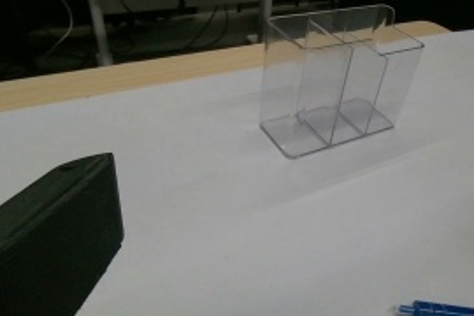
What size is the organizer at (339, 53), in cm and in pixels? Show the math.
Real size ≈ 13.5 cm
Edge pixels: (261, 89), (413, 71)
Apparent size = √((413 − 261)² + (89 − 71)²) = 153 px
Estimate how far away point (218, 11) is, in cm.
216.9
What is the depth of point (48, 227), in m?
0.07
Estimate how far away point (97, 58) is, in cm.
162.8
